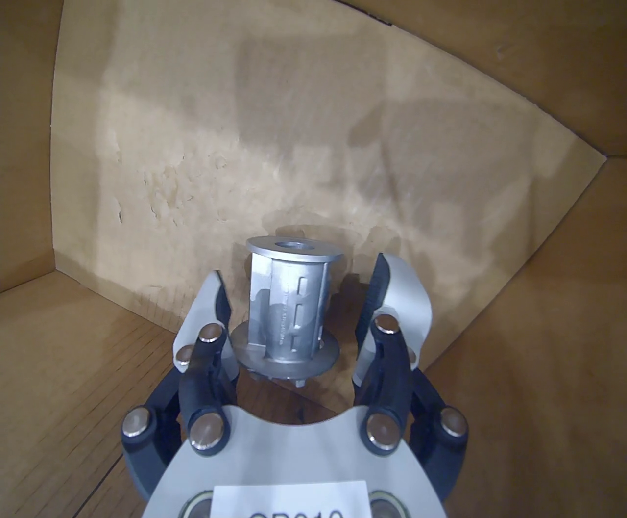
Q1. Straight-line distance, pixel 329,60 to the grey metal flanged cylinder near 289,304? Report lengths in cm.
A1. Roughly 10.8 cm.

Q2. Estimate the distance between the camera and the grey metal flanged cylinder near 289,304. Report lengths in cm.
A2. The grey metal flanged cylinder near 289,304 sits about 9.8 cm away.

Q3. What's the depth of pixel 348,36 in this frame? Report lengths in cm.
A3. Close to 9.5 cm.

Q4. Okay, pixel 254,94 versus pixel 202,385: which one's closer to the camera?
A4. Pixel 202,385, by the look of it.

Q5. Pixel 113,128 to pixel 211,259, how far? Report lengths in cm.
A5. I'd say 9.5 cm.

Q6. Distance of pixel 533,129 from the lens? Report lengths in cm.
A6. Depth: 9.5 cm.

